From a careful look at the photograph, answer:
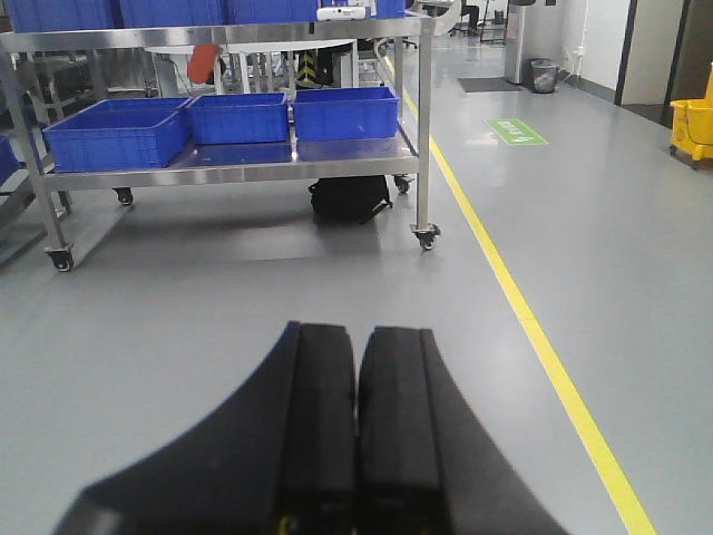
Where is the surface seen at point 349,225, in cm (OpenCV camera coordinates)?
(1.4, -7.2, 243.3)

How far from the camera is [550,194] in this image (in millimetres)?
2682

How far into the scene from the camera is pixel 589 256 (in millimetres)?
2090

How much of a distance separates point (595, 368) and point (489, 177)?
5.174 ft

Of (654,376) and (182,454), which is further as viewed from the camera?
(654,376)

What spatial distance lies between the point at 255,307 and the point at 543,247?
1146 millimetres

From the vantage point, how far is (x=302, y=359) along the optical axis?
103mm

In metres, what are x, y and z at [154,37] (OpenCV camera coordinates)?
(-0.627, -0.668, 1.800)

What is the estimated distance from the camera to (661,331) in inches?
65.06

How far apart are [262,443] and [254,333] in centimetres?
167.8

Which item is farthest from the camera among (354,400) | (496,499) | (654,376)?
(654,376)

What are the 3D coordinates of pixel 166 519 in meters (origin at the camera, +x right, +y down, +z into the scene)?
(-0.020, 0.032, 0.062)

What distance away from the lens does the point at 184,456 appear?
0.076 m

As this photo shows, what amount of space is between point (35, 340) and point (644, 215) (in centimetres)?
241.2

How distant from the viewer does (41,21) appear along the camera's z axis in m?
1.871

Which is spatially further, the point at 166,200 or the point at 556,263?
the point at 166,200

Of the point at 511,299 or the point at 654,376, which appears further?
the point at 511,299

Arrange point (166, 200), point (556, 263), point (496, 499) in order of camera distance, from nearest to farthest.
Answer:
point (496, 499) < point (556, 263) < point (166, 200)

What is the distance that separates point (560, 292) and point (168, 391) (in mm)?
1291

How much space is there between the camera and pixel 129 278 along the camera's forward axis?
2.078 m

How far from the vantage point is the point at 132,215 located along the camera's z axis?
103.91 inches

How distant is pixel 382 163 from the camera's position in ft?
6.635

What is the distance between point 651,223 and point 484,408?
1421mm
